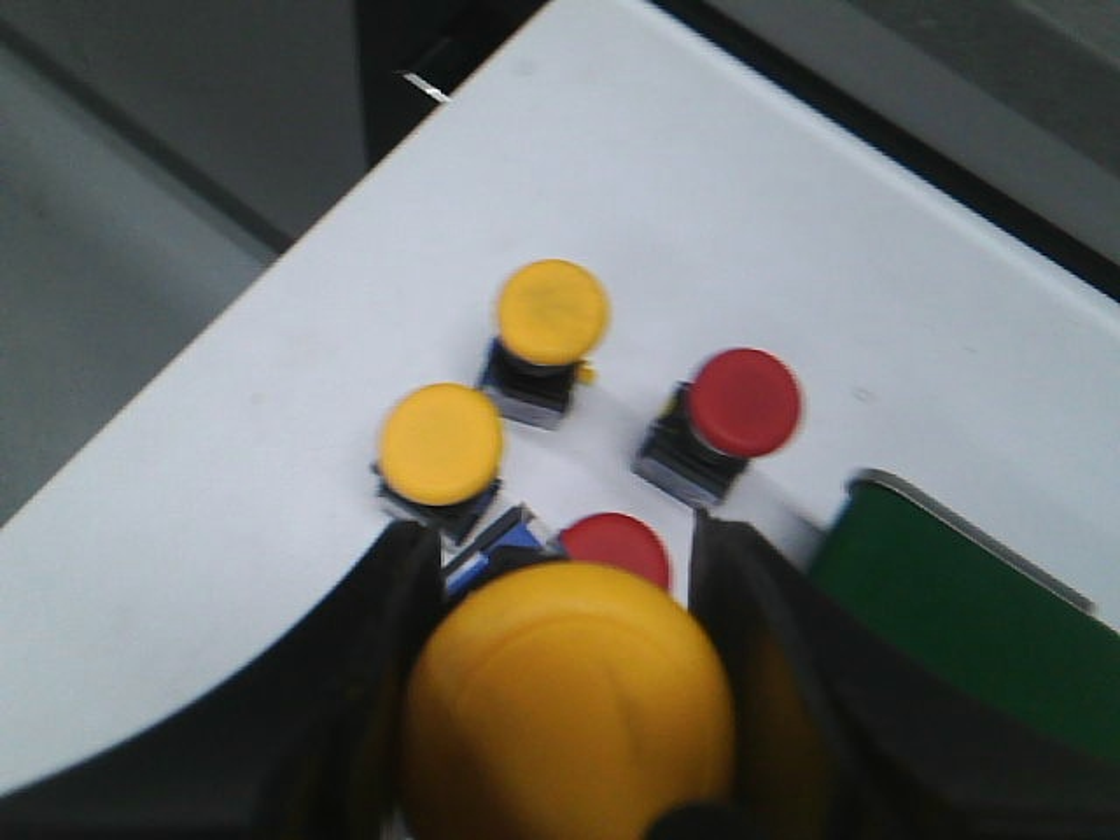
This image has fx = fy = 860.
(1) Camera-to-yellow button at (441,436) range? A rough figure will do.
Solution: 256 millimetres from the camera.
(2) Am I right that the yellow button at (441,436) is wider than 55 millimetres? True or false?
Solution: False.
